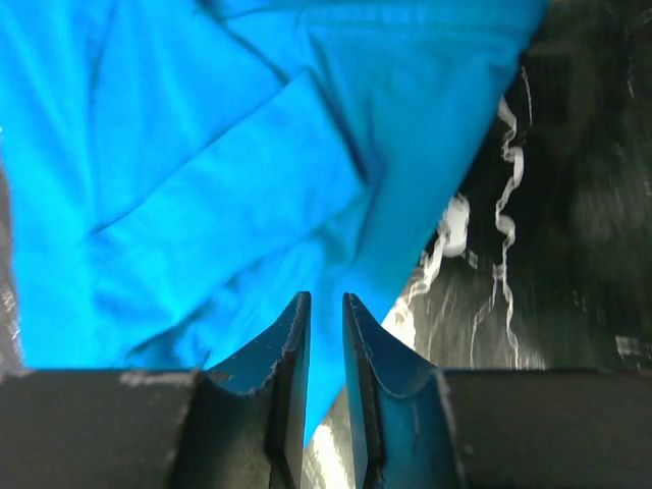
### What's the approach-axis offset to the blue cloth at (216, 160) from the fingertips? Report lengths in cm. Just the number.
6.1

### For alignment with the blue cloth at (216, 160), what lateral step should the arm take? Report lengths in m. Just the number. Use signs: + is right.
-0.048

